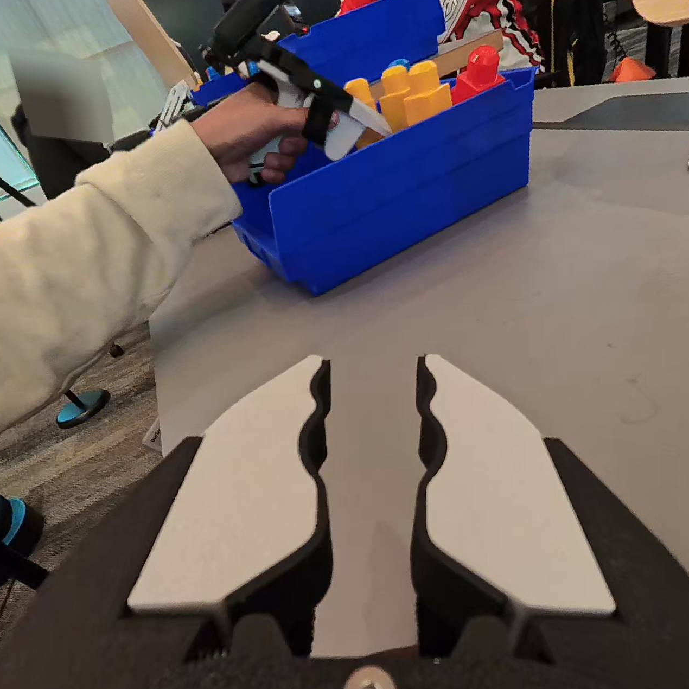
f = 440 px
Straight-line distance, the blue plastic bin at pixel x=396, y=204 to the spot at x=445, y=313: 5.5 in.
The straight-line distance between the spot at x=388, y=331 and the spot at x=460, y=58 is 29.0 in.
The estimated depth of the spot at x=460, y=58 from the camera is 33.3 in.
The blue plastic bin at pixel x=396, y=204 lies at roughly 16.4 in from the camera.
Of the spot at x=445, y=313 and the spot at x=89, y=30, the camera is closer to the spot at x=445, y=313.
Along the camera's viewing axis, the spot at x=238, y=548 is 2.7 in out.
